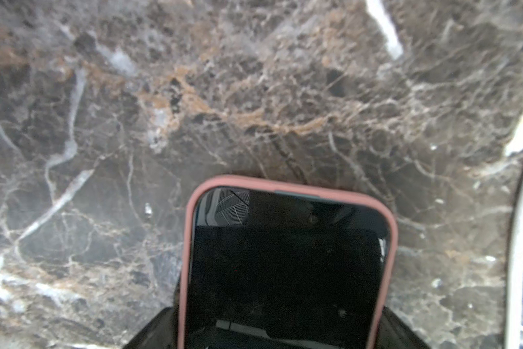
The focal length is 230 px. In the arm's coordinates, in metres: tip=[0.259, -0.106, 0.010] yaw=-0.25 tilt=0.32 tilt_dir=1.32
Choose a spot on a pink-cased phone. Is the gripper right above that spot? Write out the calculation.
Pink-cased phone: pixel (247, 183)
Where the gripper would land: (274, 315)
Gap right in the picture ≈ -0.009 m
Gap up in the picture ≈ 0.053 m
Picture right, in the arm's axes = (cos(yaw), sin(yaw)) = (cos(-0.25), sin(-0.25)) = (0.969, -0.247)
Picture up, in the arm's axes = (-sin(yaw), cos(yaw)) = (0.247, 0.969)
Move = gap right * picture right + gap up * picture up = -0.009 * (0.969, -0.247) + 0.053 * (0.247, 0.969) = (0.004, 0.054) m
Goal = tip + move = (0.259, -0.106) + (0.004, 0.054) = (0.263, -0.052) m
Length of the move = sqrt(0.004^2 + 0.054^2) = 0.054 m
Lined up (within 0.02 m)? 0.054 >= 0.02, so no
